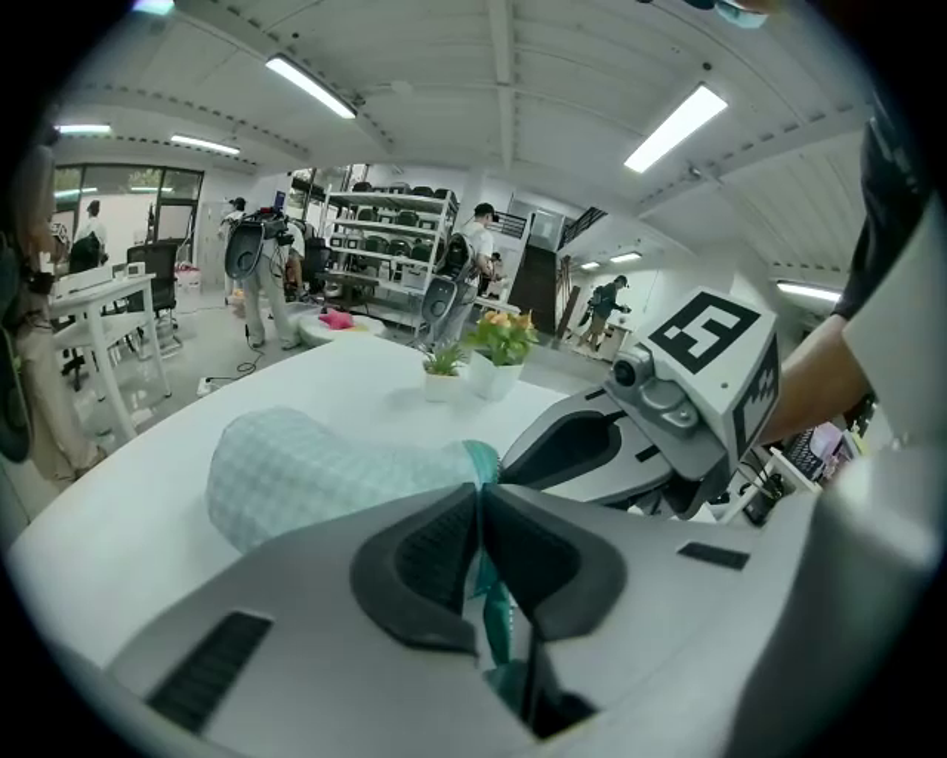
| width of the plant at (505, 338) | 87 mm |
